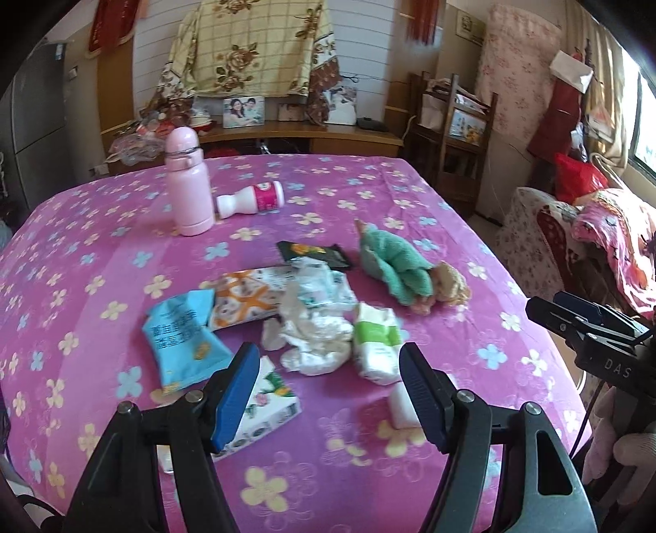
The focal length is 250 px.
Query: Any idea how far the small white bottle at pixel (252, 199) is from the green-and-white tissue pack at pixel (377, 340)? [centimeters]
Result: 29.5 centimeters
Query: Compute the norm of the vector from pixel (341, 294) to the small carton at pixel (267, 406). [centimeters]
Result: 12.4 centimeters
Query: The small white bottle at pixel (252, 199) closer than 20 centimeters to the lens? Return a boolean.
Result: false
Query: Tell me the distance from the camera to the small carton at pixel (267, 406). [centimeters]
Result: 15.7 centimeters
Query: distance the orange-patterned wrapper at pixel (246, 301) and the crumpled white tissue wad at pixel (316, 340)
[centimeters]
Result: 7.6 centimeters
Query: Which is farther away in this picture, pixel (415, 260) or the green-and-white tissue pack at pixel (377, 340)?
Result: pixel (415, 260)
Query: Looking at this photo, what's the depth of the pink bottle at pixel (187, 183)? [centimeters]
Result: 29.4 centimeters
